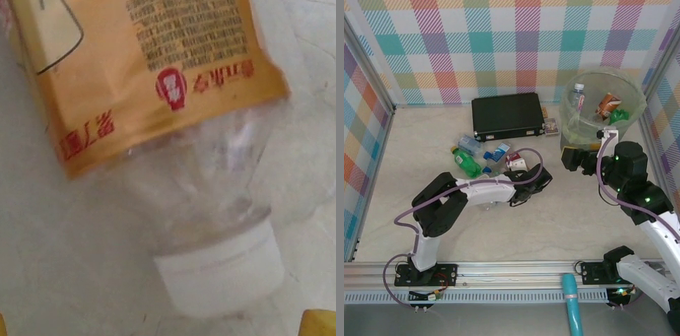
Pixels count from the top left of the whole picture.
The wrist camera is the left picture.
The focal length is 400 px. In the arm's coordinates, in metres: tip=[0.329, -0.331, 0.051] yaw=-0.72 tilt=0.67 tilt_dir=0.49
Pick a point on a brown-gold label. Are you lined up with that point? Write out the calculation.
Brown-gold label: at (165, 69)
Spot straight below the gripper: (126, 314)
Gap right in the image ≈ -0.005 m (as if seen from straight overhead; perspective puts the point's pixel right of the landing spot)
Gap up in the image ≈ 0.051 m
Image right, in the arm's axes = (cos(yaw), sin(yaw)) = (cos(-0.72), sin(-0.72)) = (0.752, -0.659)
Image up, in the arm's axes = (-sin(yaw), cos(yaw)) = (0.659, 0.752)
Move = gap right × image right + gap up × image up = -0.005 × (0.752, -0.659) + 0.051 × (0.659, 0.752) = (0.030, 0.042) m
Target = tip + move = (0.329, -0.331) + (0.030, 0.042) = (0.359, -0.289) m
Length of the move = √(0.030² + 0.042²) = 0.052 m
Lined up (within 0.02 m)? 0.052 ≥ 0.02, so no
